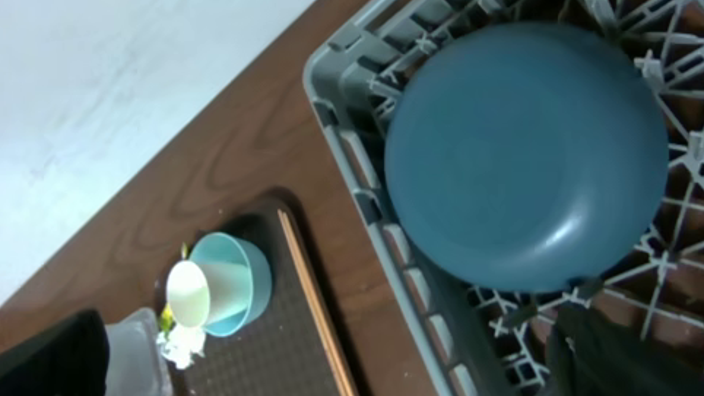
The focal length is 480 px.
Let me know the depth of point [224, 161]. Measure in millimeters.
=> around 635 mm
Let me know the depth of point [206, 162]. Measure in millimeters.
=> around 655 mm
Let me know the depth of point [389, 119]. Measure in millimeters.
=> around 472 mm
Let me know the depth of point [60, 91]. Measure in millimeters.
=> around 531 mm
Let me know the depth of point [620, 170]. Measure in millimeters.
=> around 282 mm
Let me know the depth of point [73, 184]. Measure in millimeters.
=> around 722 mm
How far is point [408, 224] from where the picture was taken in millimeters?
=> around 375 mm
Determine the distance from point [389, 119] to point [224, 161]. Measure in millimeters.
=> around 268 mm
